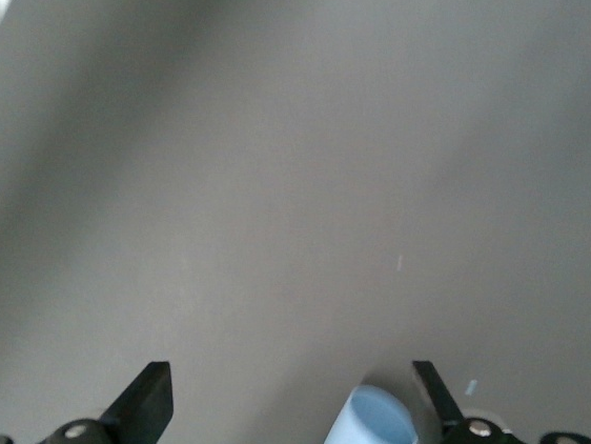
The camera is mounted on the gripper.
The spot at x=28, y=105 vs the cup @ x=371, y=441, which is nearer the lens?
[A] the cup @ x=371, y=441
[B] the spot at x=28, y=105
A
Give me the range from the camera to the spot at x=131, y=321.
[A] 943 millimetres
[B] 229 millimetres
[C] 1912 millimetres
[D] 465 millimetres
D
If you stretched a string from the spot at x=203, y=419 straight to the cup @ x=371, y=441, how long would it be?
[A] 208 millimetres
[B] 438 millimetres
A
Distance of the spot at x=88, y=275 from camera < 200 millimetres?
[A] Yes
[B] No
B
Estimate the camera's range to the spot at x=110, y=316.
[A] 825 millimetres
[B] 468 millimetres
B
